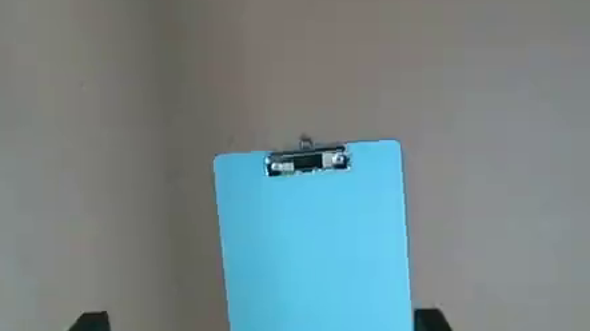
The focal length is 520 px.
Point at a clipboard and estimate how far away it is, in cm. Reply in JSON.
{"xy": [313, 216], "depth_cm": 61.8}
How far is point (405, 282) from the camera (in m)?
0.626
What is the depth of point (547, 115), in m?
0.617
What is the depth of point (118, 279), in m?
0.611
